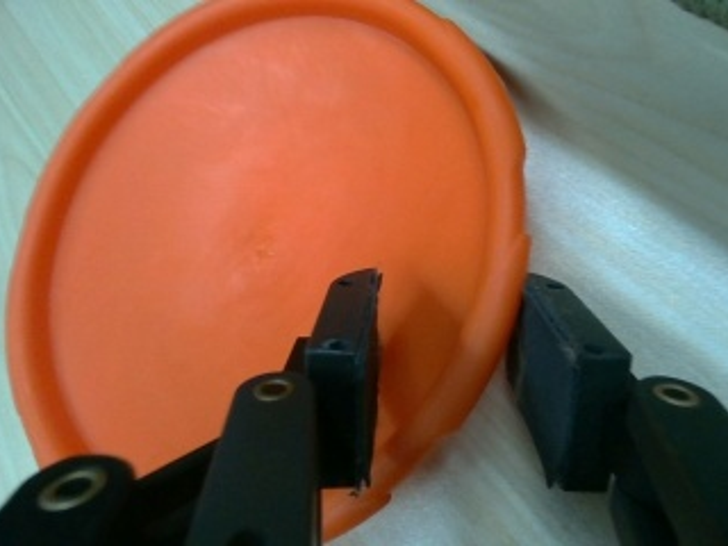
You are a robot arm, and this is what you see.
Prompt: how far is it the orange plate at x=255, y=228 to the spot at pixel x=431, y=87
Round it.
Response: A straight line from the orange plate at x=255, y=228 to the spot at pixel x=431, y=87 would be 6 cm long.

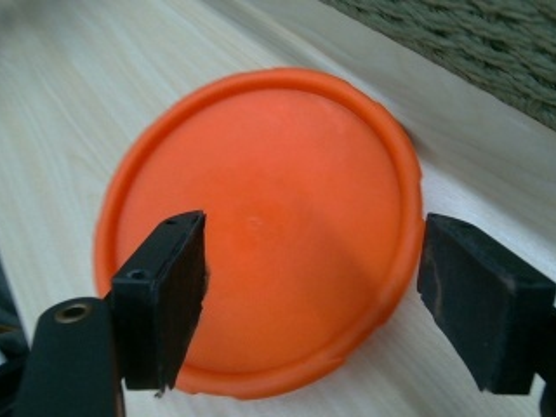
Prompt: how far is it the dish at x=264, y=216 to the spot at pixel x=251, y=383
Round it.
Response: A straight line from the dish at x=264, y=216 to the spot at pixel x=251, y=383 would be 7 cm long.

